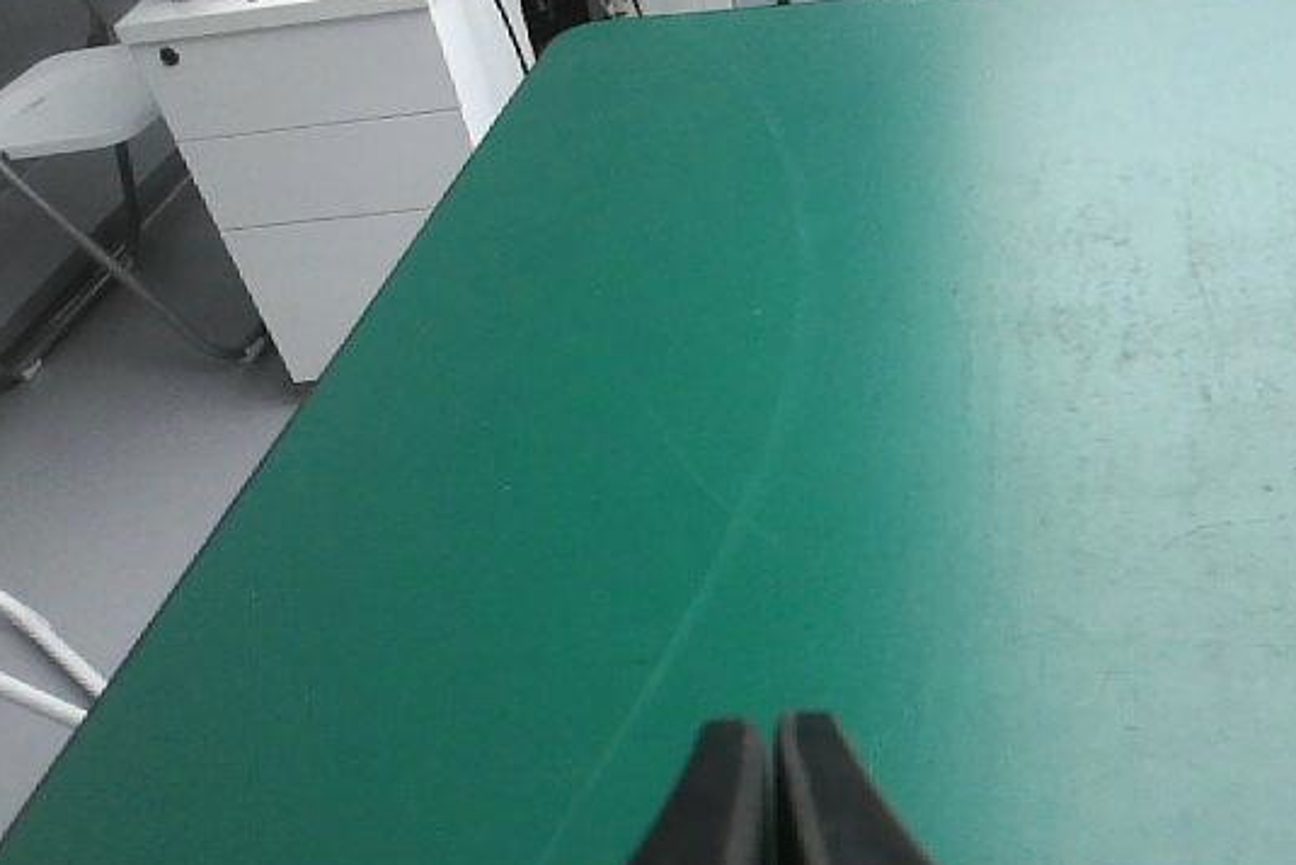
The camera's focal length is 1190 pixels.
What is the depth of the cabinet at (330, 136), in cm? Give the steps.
True size ≈ 57.6 cm
Edge pixels: (204, 199), (527, 39)
Size in pixels = √((527 − 204)² + (199 − 39)²) = 360 px
Depth = focal length × true size / size in pixels = 1190 × 57.6 / 360 = 190.4 cm
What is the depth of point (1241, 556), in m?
0.356
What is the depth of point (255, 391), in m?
2.148
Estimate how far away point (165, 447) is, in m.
2.063
